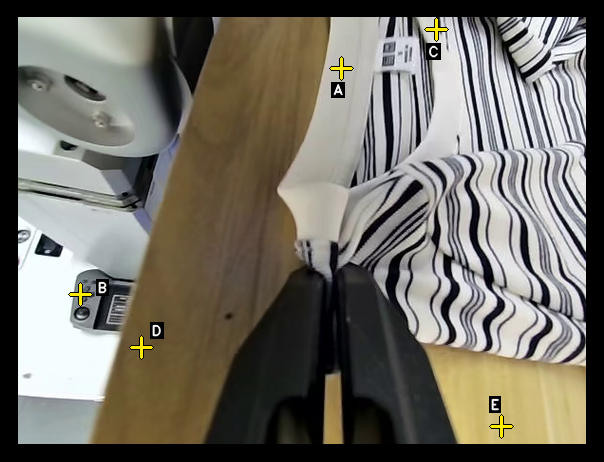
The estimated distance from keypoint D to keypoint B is 743 mm.
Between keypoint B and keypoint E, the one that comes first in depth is keypoint E.
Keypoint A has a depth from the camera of 137 mm.
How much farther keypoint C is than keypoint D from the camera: 94 mm.
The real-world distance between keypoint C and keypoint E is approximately 204 mm.
